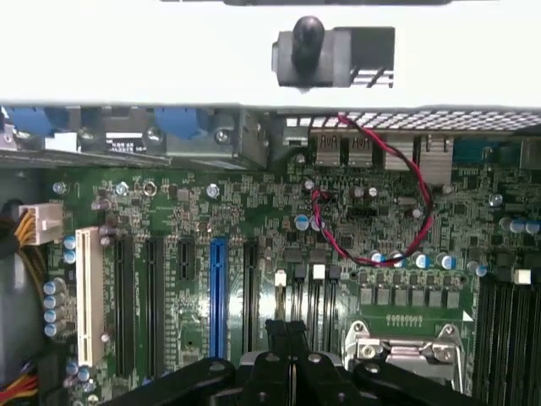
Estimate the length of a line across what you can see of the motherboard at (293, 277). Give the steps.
Actual size ≈ 26.1 cm
Edges: (65, 284), (486, 272)
Size in the image = sqrt((486 - 65)^2 + (284 - 272)^2) = 421 px
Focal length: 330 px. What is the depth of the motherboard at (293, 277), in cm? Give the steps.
Distance from the camera = focal length * actual size / size in the image = 330 * 26.1 / 421 = 20.5 cm
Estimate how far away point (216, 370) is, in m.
0.097
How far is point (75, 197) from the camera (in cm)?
21.3
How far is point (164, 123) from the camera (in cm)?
8.5
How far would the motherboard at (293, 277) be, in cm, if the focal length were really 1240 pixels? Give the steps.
Distance from the camera = focal length * actual size / size in the image = 1240 * 26.1 / 421 = 76.9 cm
